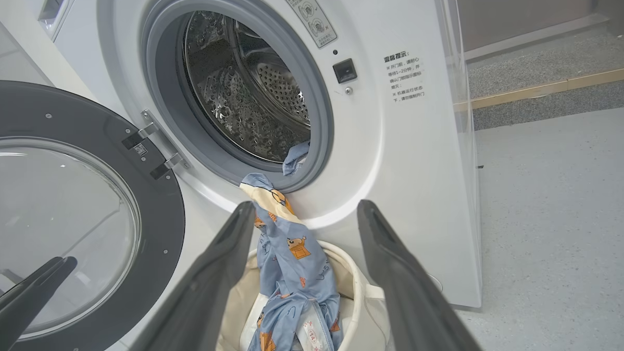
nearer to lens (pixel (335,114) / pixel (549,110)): Pixel (335,114).
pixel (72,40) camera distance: 40 cm.
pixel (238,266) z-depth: 8 cm.
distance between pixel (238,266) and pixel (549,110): 102 cm.
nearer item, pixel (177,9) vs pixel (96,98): Pixel (177,9).
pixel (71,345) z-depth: 39 cm.
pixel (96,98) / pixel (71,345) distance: 44 cm.
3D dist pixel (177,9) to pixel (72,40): 26 cm.
